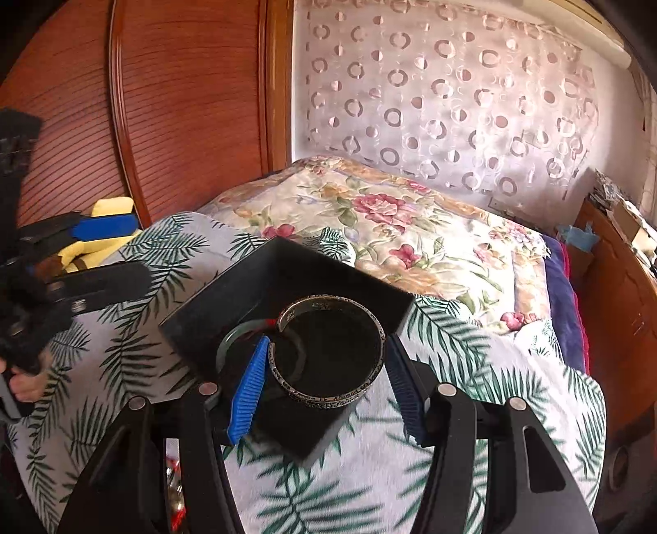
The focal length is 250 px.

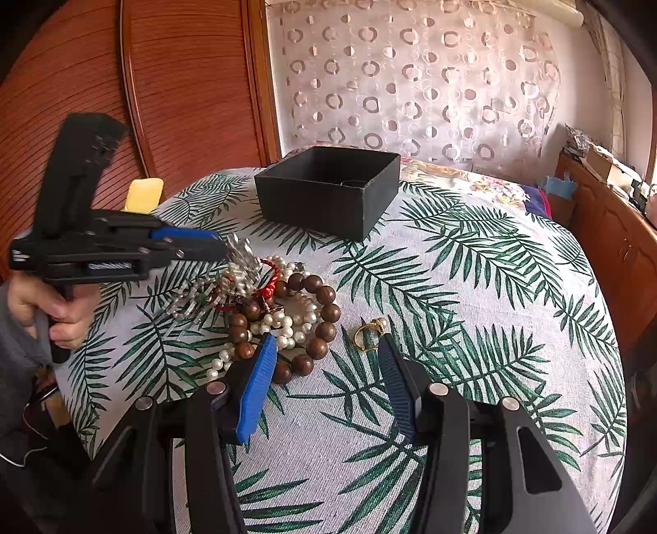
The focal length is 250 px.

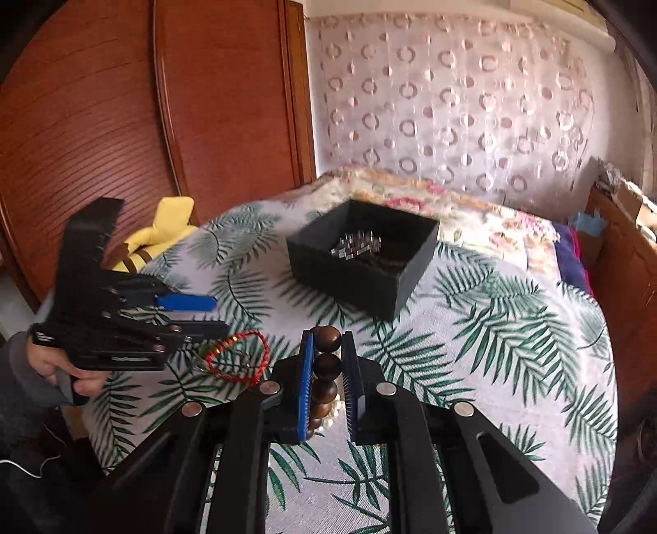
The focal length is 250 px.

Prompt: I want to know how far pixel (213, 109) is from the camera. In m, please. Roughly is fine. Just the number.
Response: 0.78

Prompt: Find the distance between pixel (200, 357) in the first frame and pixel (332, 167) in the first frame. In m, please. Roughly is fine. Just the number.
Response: 1.19

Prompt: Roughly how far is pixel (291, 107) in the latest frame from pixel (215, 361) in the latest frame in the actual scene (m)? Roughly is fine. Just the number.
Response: 1.35

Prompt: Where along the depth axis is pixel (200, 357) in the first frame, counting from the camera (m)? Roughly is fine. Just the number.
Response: 0.18

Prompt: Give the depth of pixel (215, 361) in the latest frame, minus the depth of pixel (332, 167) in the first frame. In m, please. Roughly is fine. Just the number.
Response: -0.98

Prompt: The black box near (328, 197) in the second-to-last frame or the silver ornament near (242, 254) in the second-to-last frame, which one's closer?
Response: silver ornament

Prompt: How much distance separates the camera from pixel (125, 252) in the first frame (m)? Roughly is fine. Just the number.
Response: 0.29

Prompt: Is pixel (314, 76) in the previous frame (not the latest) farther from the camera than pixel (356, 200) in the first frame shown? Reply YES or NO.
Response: YES

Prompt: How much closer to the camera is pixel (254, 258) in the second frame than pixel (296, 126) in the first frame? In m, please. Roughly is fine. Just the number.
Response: 1.75

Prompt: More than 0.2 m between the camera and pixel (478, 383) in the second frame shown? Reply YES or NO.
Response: NO

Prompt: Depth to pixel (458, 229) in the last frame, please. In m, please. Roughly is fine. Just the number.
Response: 0.92

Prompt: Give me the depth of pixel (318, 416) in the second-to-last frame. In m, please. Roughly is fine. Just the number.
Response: 0.13

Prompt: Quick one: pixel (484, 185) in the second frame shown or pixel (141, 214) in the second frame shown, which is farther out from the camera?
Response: pixel (484, 185) in the second frame shown

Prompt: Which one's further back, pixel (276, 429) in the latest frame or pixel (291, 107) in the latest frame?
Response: pixel (291, 107) in the latest frame

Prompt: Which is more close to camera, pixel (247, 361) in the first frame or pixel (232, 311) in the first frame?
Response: pixel (247, 361) in the first frame

